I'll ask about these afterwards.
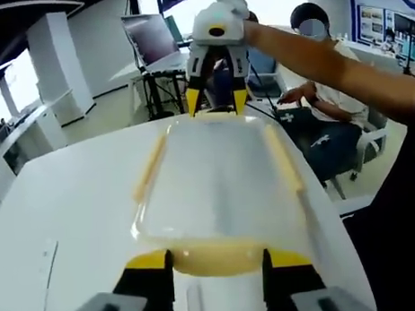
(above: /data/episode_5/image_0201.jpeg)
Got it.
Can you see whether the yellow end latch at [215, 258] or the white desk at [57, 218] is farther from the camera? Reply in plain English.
Between the yellow end latch at [215, 258] and the white desk at [57, 218], the one lying at greater depth is the white desk.
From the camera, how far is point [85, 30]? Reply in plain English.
Seen from the camera, point [85, 30] lies at a depth of 296.2cm.
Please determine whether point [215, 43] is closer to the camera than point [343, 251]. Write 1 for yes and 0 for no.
0
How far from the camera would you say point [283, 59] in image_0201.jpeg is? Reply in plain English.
From the look of it, point [283, 59] in image_0201.jpeg is 31.3cm from the camera.
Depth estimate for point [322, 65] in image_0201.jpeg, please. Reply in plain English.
Looking through the camera, point [322, 65] in image_0201.jpeg is about 28.7cm away.
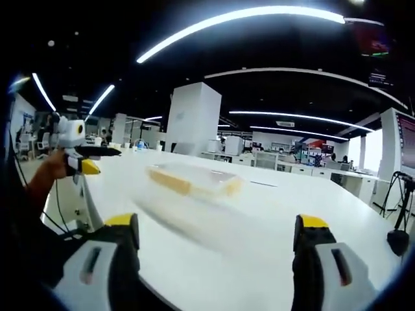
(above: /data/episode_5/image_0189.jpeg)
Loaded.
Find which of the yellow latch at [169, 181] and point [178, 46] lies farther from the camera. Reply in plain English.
Of the yellow latch at [169, 181] and point [178, 46], the camera is farther from point [178, 46].
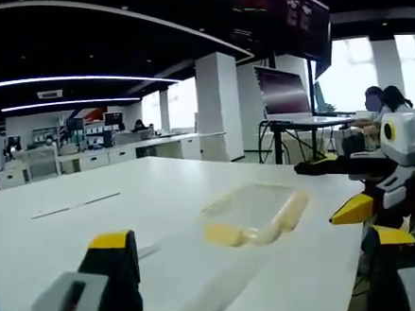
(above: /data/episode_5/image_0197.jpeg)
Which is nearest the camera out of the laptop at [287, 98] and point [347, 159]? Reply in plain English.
Looking at the laptop at [287, 98] and point [347, 159], what sits nearer the lens is point [347, 159].
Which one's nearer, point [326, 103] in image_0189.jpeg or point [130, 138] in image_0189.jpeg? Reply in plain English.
Comparing point [326, 103] in image_0189.jpeg with point [130, 138] in image_0189.jpeg, the nearer to the camera is point [326, 103] in image_0189.jpeg.
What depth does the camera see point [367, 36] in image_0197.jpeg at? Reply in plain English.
Point [367, 36] in image_0197.jpeg is at a depth of 276.7cm.
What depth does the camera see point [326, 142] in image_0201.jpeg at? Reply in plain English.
The camera is separated from point [326, 142] in image_0201.jpeg by 71.2cm.
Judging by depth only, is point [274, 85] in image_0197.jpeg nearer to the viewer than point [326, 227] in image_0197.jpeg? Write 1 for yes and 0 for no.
0
